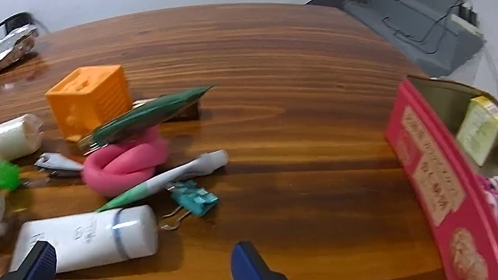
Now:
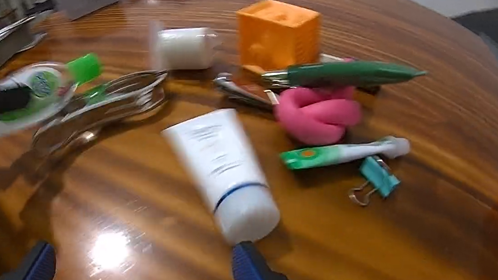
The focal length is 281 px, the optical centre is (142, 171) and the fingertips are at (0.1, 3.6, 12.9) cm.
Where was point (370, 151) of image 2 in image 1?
[164, 180]
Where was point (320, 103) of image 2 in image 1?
[121, 156]
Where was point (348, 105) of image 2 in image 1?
[148, 148]
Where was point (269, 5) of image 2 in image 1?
[77, 74]
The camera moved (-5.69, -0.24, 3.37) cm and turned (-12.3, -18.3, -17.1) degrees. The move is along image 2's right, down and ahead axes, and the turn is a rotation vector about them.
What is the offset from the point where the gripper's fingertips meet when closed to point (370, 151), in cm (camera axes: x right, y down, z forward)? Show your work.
In image 1: (164, 180)
Lens distortion: too large to triangulate
Depth ≈ 12.7 cm
Right of the camera ≈ 13.7 cm
Down from the camera ≈ -1.2 cm
From the fingertips = (right, down, depth) − fingertips = (13.7, -1.2, 12.7) − (0.1, 3.6, 12.9) = (13.6, -4.8, -0.2) cm
Between the fingers? no
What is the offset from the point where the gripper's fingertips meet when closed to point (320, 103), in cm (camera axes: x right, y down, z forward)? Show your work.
In image 1: (121, 156)
Lens distortion: too large to triangulate
Depth ≈ 14.5 cm
Right of the camera ≈ 11.1 cm
Down from the camera ≈ -4.2 cm
From the fingertips = (right, down, depth) − fingertips = (11.1, -4.2, 14.5) − (0.1, 3.6, 12.9) = (11.0, -7.8, 1.6) cm
Between the fingers? no
